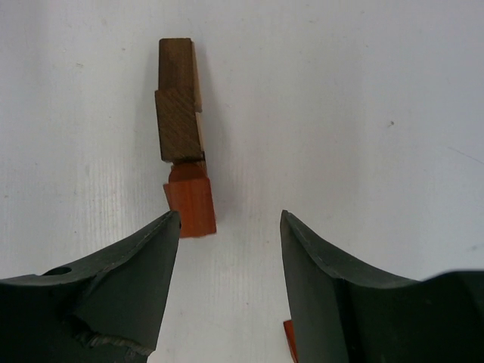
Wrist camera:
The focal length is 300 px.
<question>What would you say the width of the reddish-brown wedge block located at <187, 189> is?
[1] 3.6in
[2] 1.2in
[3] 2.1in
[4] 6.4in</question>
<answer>2</answer>
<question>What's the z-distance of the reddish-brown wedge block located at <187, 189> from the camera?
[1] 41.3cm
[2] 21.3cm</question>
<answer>2</answer>
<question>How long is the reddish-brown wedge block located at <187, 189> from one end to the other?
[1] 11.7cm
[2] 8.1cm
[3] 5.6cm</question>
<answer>3</answer>
